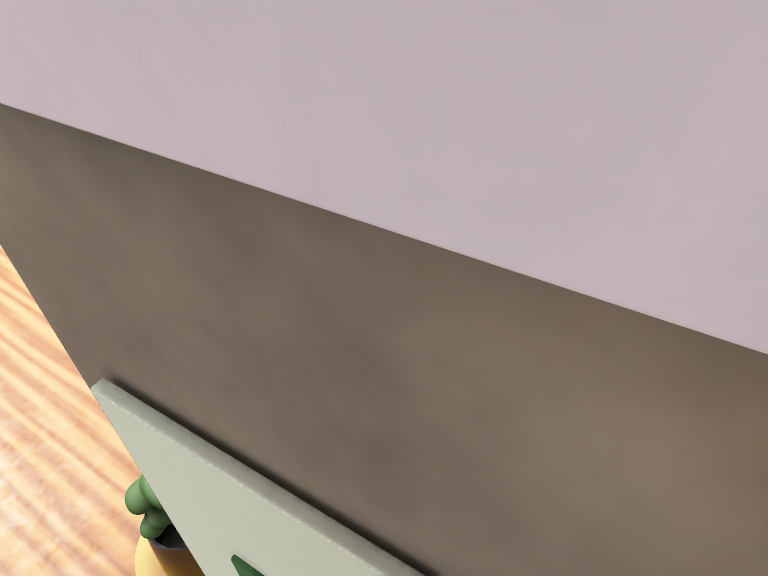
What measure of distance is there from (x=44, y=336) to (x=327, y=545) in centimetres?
166.4

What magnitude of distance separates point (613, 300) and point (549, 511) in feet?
0.32

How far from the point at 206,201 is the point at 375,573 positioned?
0.17 metres

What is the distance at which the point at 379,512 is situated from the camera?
25.2cm

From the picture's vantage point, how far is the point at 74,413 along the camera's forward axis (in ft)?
4.83

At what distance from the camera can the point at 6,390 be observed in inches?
60.92

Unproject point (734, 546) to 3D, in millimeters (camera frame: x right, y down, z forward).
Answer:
(80, 59, 144)

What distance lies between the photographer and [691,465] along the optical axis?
13.6 cm

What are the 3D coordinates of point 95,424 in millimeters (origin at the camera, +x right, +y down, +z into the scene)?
(-661, 313, 1443)

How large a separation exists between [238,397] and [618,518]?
159 mm

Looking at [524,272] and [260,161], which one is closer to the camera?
[524,272]

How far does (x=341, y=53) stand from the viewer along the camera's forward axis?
0.11 meters

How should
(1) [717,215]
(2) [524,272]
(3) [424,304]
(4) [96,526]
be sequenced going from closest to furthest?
(1) [717,215]
(2) [524,272]
(3) [424,304]
(4) [96,526]

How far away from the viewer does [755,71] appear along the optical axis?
2.87 inches

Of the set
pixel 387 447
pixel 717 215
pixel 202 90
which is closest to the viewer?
pixel 717 215

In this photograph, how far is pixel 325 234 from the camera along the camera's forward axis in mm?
161

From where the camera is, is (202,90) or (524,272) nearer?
(524,272)

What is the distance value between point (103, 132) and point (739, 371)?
0.524 ft

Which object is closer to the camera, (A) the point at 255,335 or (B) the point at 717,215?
(B) the point at 717,215

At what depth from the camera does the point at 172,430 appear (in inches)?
12.61

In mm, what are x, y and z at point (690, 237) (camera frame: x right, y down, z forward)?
(44, -7, 90)

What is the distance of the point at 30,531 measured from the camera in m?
1.25

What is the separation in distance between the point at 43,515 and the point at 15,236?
1204 millimetres
